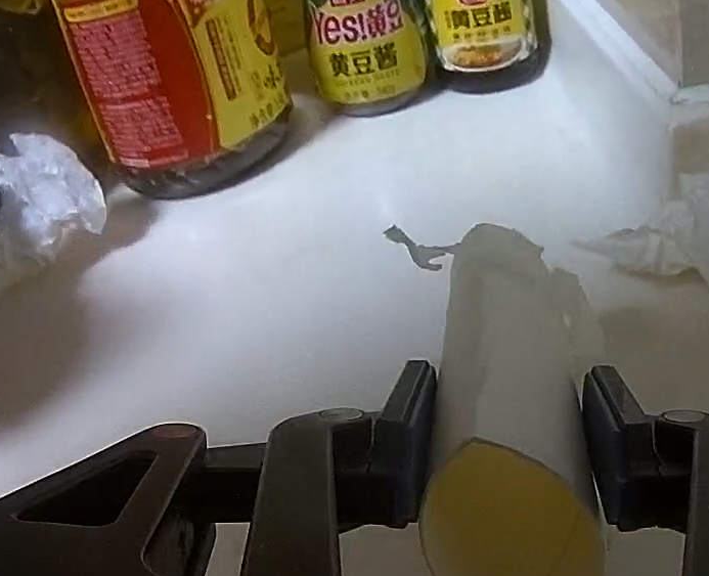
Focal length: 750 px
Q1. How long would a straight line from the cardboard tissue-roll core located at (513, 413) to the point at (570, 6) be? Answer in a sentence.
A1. The actual distance between the cardboard tissue-roll core located at (513, 413) and the point at (570, 6) is close to 31.1 centimetres.

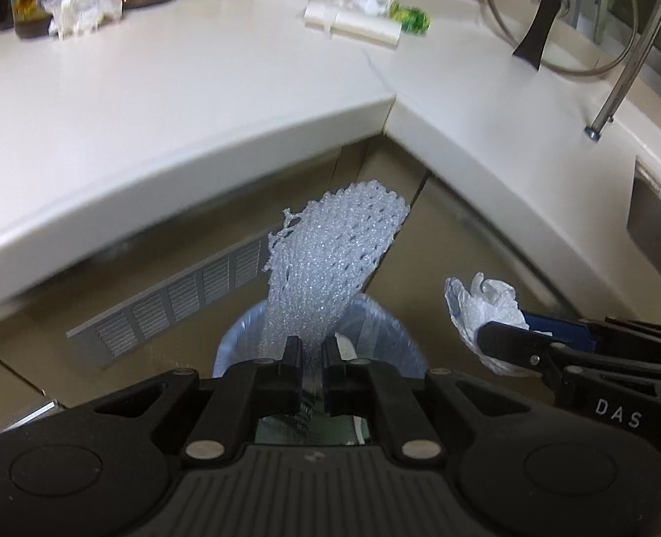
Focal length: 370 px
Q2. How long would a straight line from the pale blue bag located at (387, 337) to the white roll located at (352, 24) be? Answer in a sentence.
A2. The actual distance between the pale blue bag located at (387, 337) and the white roll located at (352, 24) is close to 37.8 centimetres.

